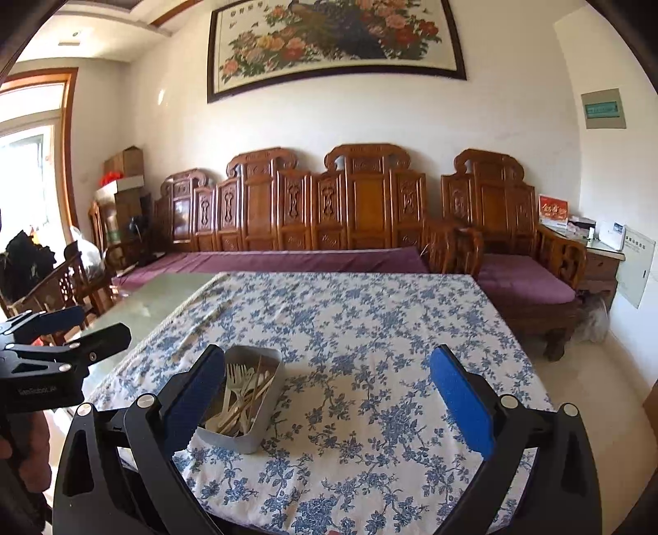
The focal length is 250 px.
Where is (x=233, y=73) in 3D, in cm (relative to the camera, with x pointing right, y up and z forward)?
(-67.7, 147.7, 129.4)

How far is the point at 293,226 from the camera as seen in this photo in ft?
5.161

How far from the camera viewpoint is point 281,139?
1481 mm

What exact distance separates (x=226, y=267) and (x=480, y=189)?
1605 millimetres

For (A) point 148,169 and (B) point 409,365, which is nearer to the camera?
(B) point 409,365

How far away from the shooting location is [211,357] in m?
0.098

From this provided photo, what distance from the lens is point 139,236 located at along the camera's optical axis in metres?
1.560

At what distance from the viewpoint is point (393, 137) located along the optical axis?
135.4 centimetres

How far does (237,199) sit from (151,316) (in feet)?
3.744

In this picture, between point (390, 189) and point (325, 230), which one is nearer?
point (390, 189)

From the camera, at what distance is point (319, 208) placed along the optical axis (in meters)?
1.523

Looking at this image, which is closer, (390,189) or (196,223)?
(390,189)

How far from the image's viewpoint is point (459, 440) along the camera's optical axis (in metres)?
0.297

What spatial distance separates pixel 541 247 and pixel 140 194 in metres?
3.084

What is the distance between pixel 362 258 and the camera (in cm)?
134.4

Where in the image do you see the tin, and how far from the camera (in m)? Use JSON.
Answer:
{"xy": [246, 440], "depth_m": 0.297}

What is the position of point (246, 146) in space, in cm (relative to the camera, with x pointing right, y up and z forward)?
(-56.6, 91.2, 153.3)

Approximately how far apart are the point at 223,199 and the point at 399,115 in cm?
132.1
